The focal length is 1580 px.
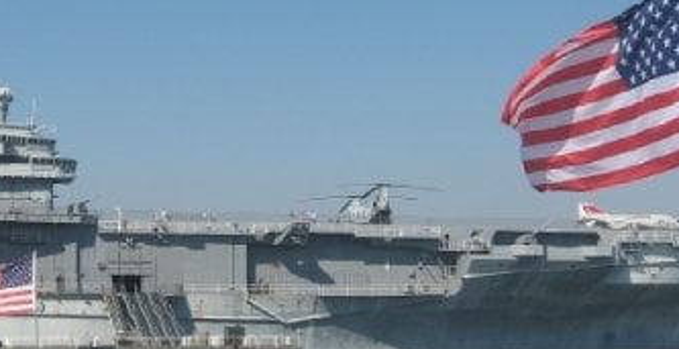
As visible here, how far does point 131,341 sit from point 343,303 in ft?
25.9

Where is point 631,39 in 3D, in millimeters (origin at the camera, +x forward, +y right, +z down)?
(12276, 2244, -1037)

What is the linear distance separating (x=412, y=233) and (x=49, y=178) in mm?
13778

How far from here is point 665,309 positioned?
2433 inches

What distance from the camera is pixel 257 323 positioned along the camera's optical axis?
58178mm

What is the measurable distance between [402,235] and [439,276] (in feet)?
6.74

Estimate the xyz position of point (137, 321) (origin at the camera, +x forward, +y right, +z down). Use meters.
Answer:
(57.21, -7.31, 5.31)

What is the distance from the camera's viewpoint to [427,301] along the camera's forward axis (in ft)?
191

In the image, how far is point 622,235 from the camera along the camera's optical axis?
58.2m

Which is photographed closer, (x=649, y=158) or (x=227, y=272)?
(x=649, y=158)

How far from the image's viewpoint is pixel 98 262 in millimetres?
57999

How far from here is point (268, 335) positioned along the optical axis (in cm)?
5810

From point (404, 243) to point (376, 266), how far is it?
137 centimetres

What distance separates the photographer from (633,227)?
198 ft

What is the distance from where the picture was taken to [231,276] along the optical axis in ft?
192

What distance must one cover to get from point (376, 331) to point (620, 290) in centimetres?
924

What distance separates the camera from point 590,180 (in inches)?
495

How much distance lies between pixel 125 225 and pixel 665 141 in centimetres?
4753

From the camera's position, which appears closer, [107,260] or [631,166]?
[631,166]

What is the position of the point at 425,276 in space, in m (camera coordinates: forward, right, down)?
(59.75, 3.21, 3.83)
